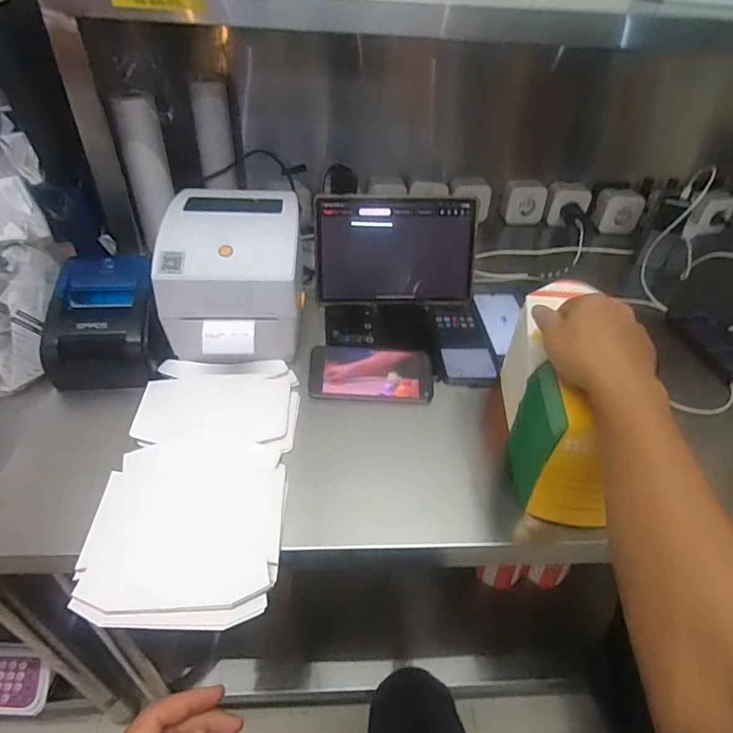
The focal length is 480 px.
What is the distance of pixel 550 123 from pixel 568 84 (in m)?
0.100

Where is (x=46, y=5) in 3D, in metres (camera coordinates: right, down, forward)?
(-0.377, -0.424, 0.568)

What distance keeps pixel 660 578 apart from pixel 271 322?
465mm

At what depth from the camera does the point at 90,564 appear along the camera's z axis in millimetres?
441

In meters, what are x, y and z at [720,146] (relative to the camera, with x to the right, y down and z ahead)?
(0.763, -0.473, 1.040)

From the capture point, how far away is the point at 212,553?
487 mm

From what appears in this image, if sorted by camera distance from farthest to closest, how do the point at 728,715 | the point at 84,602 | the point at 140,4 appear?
the point at 140,4, the point at 84,602, the point at 728,715

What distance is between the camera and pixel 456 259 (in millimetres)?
768

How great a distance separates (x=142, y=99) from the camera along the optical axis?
72.9 cm

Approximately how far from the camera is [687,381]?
0.680 meters

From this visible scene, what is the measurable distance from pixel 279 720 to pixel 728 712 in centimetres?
102.6

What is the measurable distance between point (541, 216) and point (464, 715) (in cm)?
109.4

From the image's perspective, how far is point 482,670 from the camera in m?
1.051

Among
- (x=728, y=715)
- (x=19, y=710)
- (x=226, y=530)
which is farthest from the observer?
(x=19, y=710)

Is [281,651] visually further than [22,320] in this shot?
Yes

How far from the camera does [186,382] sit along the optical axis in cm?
63.4

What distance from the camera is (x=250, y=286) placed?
0.571m

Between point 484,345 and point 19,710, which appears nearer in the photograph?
point 484,345

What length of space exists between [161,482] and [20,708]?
667mm

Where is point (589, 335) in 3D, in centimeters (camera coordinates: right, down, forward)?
(19.4, -2.7, 42.0)

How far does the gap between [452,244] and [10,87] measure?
643 mm

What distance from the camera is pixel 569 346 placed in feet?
1.422

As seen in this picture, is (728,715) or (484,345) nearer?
(728,715)
